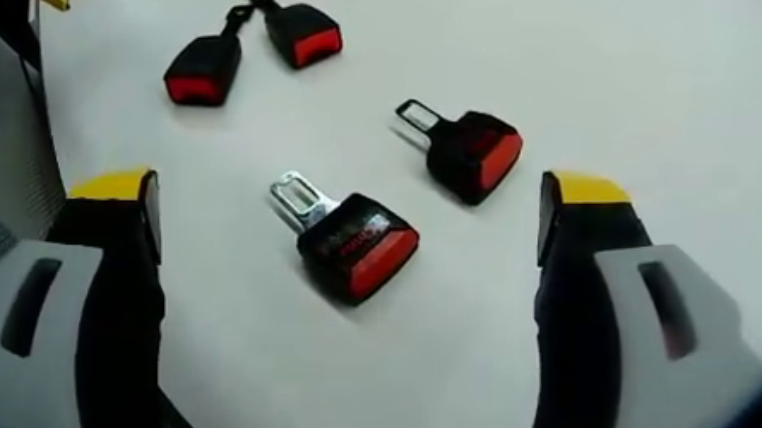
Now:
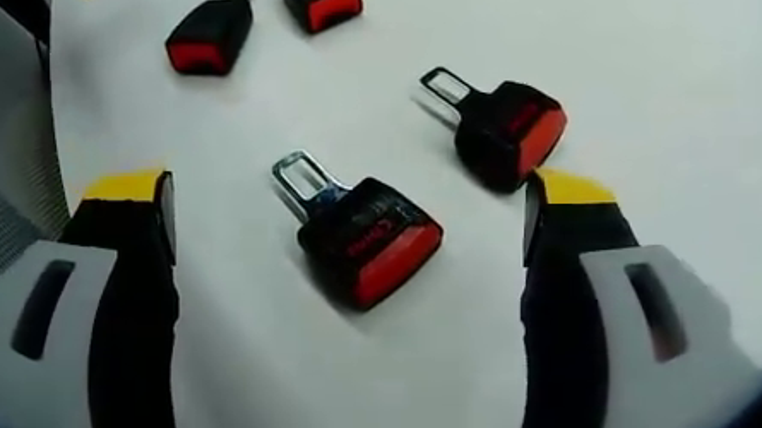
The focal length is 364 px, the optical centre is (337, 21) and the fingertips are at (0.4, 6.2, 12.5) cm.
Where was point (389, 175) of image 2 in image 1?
[372, 191]
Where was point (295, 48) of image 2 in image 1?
[282, 82]
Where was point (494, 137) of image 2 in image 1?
[460, 158]
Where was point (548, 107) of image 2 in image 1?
[506, 132]
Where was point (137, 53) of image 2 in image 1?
[130, 81]
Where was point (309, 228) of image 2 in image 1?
[305, 238]
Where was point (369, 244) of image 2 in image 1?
[358, 246]
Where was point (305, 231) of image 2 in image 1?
[302, 241]
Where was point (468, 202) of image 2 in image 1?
[439, 213]
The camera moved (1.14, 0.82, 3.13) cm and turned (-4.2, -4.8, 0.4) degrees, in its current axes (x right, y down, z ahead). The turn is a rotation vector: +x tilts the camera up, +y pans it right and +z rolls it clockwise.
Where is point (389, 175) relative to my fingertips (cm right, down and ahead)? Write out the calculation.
Same point in image 1: (372, 191)
Lens distortion: too large to triangulate
Estimated depth ≈ 18.0 cm
Right of the camera ≈ 2.8 cm
Down from the camera ≈ 8.2 cm
From the fingertips = (right, down, depth) − fingertips = (2.8, 8.2, 18.0) − (0.4, 6.2, 12.5) = (2.4, 2.0, 5.5) cm
Between the fingers? no
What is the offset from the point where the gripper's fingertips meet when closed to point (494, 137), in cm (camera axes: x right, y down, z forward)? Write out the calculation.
Same point in image 1: (460, 158)
Lens distortion: too large to triangulate
Estimated depth ≈ 15.7 cm
Right of the camera ≈ 7.5 cm
Down from the camera ≈ 5.6 cm
From the fingertips = (right, down, depth) − fingertips = (7.5, 5.6, 15.7) − (0.4, 6.2, 12.5) = (7.1, -0.6, 3.2) cm
Between the fingers? no
